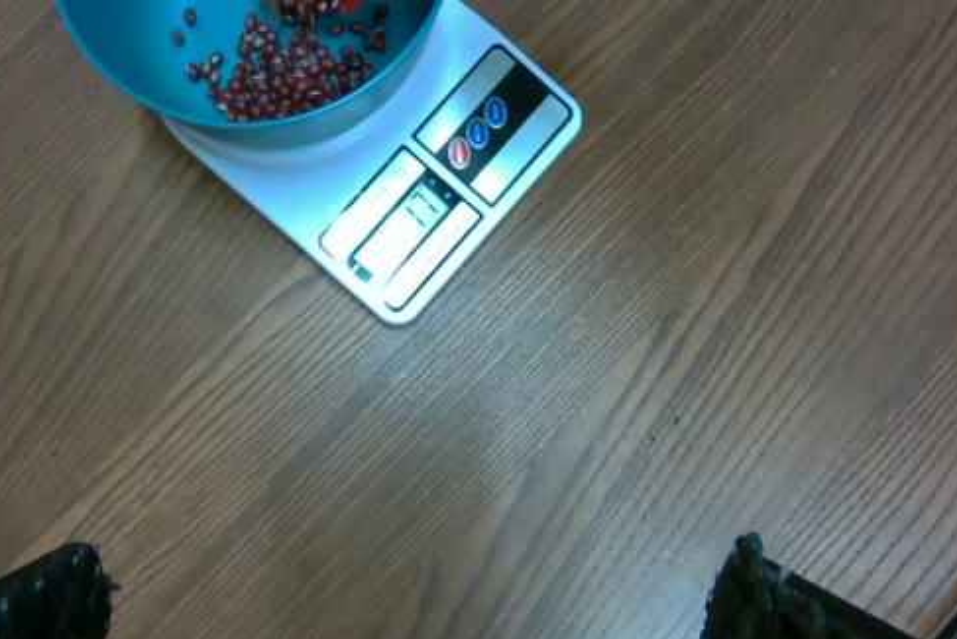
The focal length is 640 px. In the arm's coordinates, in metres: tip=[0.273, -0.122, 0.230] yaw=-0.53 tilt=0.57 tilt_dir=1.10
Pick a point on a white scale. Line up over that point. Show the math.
White scale: at (388, 197)
Where the gripper would land: (434, 474)
Offset right in the image: about -0.024 m
Offset up in the image: about 0.139 m
Image right, in the arm's axes = (cos(yaw), sin(yaw)) = (cos(-0.53), sin(-0.53)) = (0.863, -0.506)
Image up, in the arm's axes = (-sin(yaw), cos(yaw)) = (0.506, 0.863)
Move = offset right * image right + offset up * image up = -0.024 * (0.863, -0.506) + 0.139 * (0.506, 0.863) = (0.050, 0.132) m
Goal = tip + move = (0.273, -0.122) + (0.050, 0.132) = (0.323, 0.010) m
Distance to move = sqrt(0.050^2 + 0.132^2) = 0.141 m
Lined up already (within 0.02 m)? 0.141 >= 0.02, so no
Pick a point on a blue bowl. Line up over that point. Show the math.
Blue bowl: at (122, 28)
Where the gripper would land: (434, 474)
Offset right in the image: about -0.139 m
Offset up in the image: about 0.199 m
Image right, in the arm's axes = (cos(yaw), sin(yaw)) = (cos(-0.53), sin(-0.53)) = (0.863, -0.506)
Image up, in the arm's axes = (-sin(yaw), cos(yaw)) = (0.506, 0.863)
Move = offset right * image right + offset up * image up = -0.139 * (0.863, -0.506) + 0.199 * (0.506, 0.863) = (-0.019, 0.242) m
Goal = tip + move = (0.273, -0.122) + (-0.019, 0.242) = (0.254, 0.120) m
Distance to move = sqrt((-0.019)^2 + 0.242^2) = 0.243 m
Lined up already (within 0.02 m)? 0.243 >= 0.02, so no
